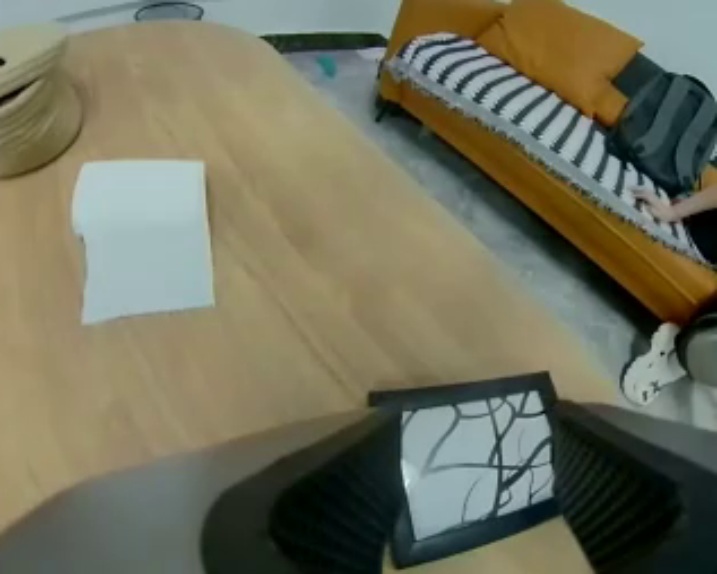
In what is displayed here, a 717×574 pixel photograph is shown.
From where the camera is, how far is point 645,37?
720 mm

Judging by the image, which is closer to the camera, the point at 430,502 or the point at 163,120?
the point at 430,502

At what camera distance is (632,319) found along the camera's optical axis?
0.877 meters

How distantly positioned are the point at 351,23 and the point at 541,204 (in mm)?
1355

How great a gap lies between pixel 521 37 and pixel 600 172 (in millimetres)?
629

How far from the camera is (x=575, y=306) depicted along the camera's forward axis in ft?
2.880

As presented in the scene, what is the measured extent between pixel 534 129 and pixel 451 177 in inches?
15.84

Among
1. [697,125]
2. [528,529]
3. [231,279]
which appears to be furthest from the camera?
[697,125]

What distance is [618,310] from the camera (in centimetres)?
89.1

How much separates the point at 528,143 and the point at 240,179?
0.722 meters

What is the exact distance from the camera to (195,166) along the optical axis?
0.286m

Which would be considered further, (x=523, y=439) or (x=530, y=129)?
(x=530, y=129)

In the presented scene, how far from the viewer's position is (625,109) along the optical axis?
0.753 meters

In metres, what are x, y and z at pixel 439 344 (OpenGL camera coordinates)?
(0.063, -0.048, -0.270)

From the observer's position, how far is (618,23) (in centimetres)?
76.6

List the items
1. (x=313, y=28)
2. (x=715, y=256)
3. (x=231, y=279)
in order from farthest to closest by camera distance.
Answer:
1. (x=313, y=28)
2. (x=715, y=256)
3. (x=231, y=279)

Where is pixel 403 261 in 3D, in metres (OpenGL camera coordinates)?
(0.040, 0.023, -0.310)

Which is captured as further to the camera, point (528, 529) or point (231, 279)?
point (231, 279)

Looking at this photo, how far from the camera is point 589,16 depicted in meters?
0.751

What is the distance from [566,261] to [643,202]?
1.213 feet

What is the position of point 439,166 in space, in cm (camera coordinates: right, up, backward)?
(27.4, 43.0, -113.3)

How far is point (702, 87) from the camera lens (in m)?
0.619

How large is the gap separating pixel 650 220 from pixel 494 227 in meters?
0.484
